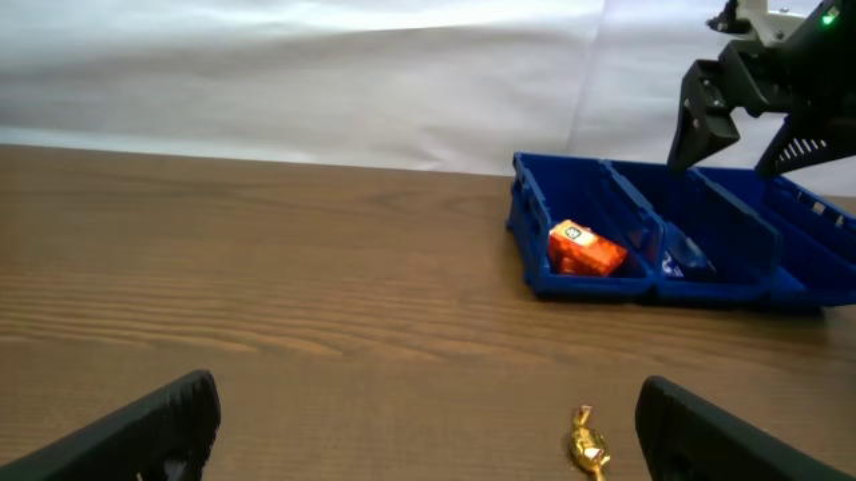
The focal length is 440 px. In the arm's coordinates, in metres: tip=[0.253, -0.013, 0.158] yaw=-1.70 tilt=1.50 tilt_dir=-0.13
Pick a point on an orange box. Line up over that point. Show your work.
Orange box: pixel (585, 249)
Spot straight below the gripper: below the image
Error right in the image ≈ 0.139 m
Error up in the image ≈ 0.271 m
Image right, in the arm's axes = (cos(yaw), sin(yaw)) = (cos(-1.70), sin(-1.70)) = (-0.129, -0.992)
Image up, in the arm's axes = (-sin(yaw), cos(yaw)) = (0.992, -0.129)
Move = error right * image right + error up * image up = 0.139 * (-0.129, -0.992) + 0.271 * (0.992, -0.129) = (0.251, -0.173) m
New position = tip + move = (0.253, -0.013) + (0.251, -0.173) = (0.504, -0.186) m
Length of the move = sqrt(0.251^2 + (-0.173)^2) = 0.305 m
Lined up already (within 0.02 m)? 0.305 >= 0.02, so no
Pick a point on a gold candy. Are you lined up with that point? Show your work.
Gold candy: pixel (585, 444)
Spot straight below the gripper: below the image
Error right in the image ≈ 0.108 m
Error up in the image ≈ 0.105 m
Image right, in the arm's axes = (cos(yaw), sin(yaw)) = (cos(-1.70), sin(-1.70)) = (-0.129, -0.992)
Image up, in the arm's axes = (-sin(yaw), cos(yaw)) = (0.992, -0.129)
Move = error right * image right + error up * image up = 0.108 * (-0.129, -0.992) + 0.105 * (0.992, -0.129) = (0.090, -0.121) m
New position = tip + move = (0.253, -0.013) + (0.090, -0.121) = (0.343, -0.134) m
Length of the move = sqrt(0.090^2 + (-0.121)^2) = 0.151 m
Lined up (within 0.02 m)? 0.151 >= 0.02, so no
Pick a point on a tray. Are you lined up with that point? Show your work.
Tray: pixel (669, 285)
Spot straight below the gripper: below the image
Error right in the image ≈ 0.206 m
Error up in the image ≈ 0.243 m
Image right, in the arm's axes = (cos(yaw), sin(yaw)) = (cos(-1.70), sin(-1.70)) = (-0.129, -0.992)
Image up, in the arm's axes = (-sin(yaw), cos(yaw)) = (0.992, -0.129)
Move = error right * image right + error up * image up = 0.206 * (-0.129, -0.992) + 0.243 * (0.992, -0.129) = (0.214, -0.236) m
New position = tip + move = (0.253, -0.013) + (0.214, -0.236) = (0.467, -0.249) m
Length of the move = sqrt(0.214^2 + (-0.236)^2) = 0.319 m
Lined up (within 0.02 m)? 0.319 >= 0.02, so no
